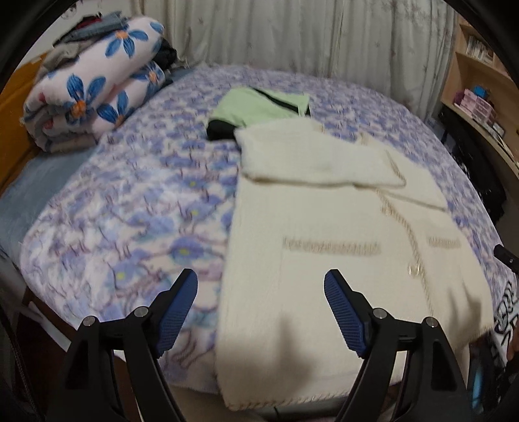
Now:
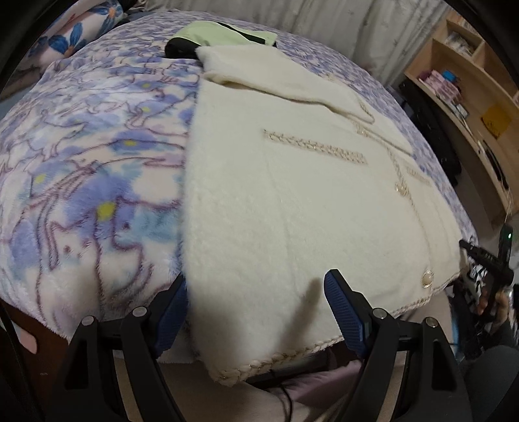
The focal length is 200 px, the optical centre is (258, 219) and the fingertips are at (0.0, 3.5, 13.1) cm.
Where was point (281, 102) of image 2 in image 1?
[308, 193]
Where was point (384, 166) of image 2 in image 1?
[400, 247]
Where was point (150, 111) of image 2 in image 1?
[198, 214]
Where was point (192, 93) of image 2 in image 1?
[231, 192]
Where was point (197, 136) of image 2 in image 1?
[232, 251]
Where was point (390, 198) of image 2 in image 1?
[400, 285]
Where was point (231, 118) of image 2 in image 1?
[260, 227]
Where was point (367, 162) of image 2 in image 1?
[380, 250]
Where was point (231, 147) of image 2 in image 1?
[256, 261]
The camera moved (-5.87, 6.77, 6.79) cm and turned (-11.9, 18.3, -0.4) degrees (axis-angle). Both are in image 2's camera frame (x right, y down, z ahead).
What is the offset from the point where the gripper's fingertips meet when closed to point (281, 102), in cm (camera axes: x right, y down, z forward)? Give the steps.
Match in image 1: (308, 193)
Lens distortion: too large to triangulate
Depth by eye ≈ 27.0 cm
Right of the camera ≈ 3.6 cm
Down from the camera ≈ -18.1 cm
From the fingertips = (right, down, depth) − fingertips = (3.6, -18.1, 27.0) − (0.0, 3.5, 13.1) = (3.6, -21.6, 13.9) cm
Would the fingertips close on that exact spot? no
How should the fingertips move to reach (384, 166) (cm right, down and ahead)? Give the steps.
Match in image 1: (400, 247)
Lens distortion: large, but it mostly cancels out here
Without the rotation = (400, 247) rotated by (11.9, -18.3, 0.4) degrees = (319, 205)
Disparity in x = 319 − 384 = -65 px
Pixels from centre = 319 − 258 = 61 px
Depth = (focal length × move right − pixels from centre × move ahead) / disparity = (200 × (-5.87) − 61 × 6.79) / (-65) = (-1174 − 414.19) / (-65) = -1588.19 / (-65) = 24.4 cm
Right of the camera ≈ 18.6 cm
Down from the camera ≈ -7.9 cm
From the fingertips = (right, down, depth) − fingertips = (18.6, -7.9, 24.4) − (0.0, 3.5, 13.1) = (18.6, -11.4, 11.3) cm
Would the fingertips close on that exact spot? no
